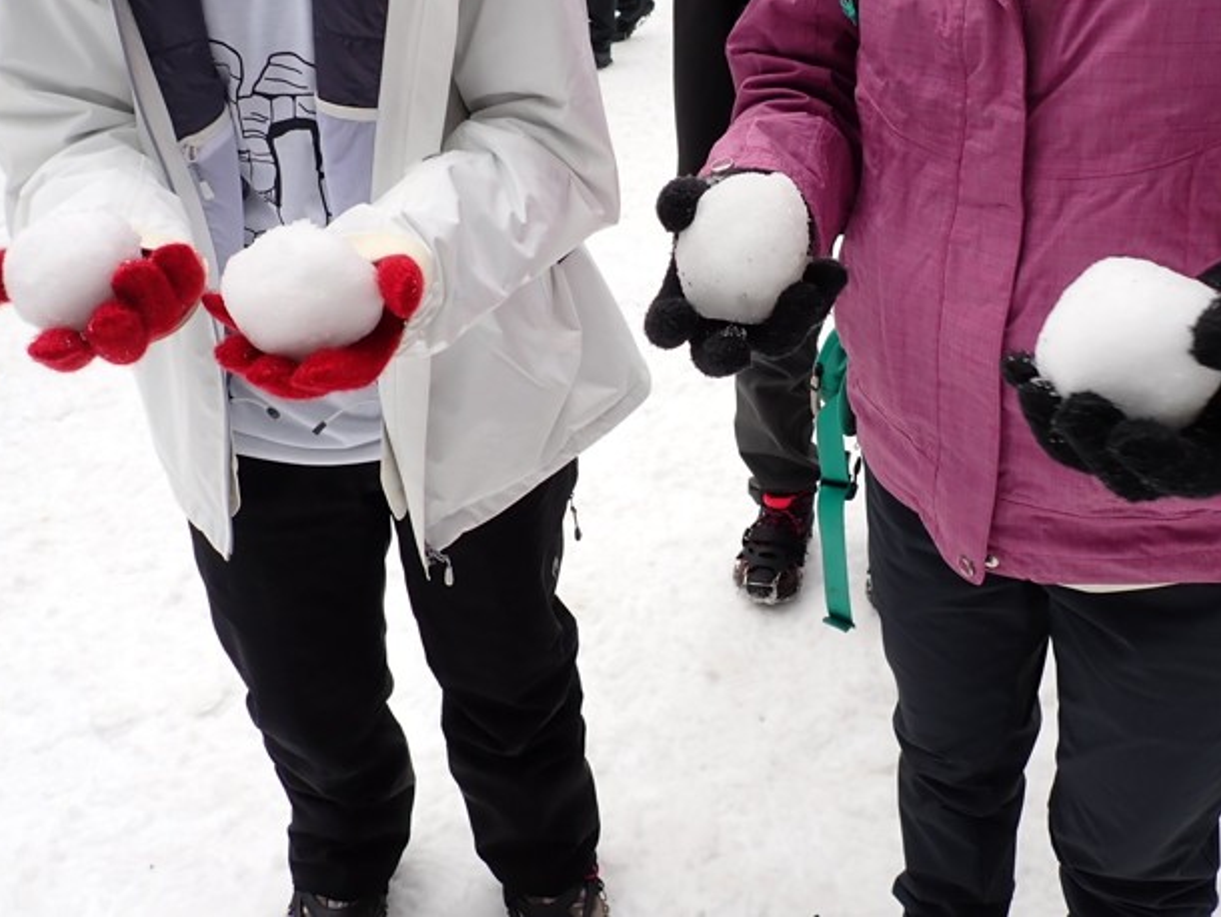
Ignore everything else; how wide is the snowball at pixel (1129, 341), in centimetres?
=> Something like 9 centimetres.
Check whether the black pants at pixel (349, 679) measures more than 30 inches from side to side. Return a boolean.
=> False
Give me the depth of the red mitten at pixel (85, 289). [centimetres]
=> Estimated at 87 centimetres.
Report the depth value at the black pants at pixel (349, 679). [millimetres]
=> About 1293 millimetres.
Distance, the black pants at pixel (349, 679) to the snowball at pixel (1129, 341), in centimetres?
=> About 81 centimetres.
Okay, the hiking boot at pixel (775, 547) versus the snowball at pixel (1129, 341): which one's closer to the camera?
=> Should be the snowball.
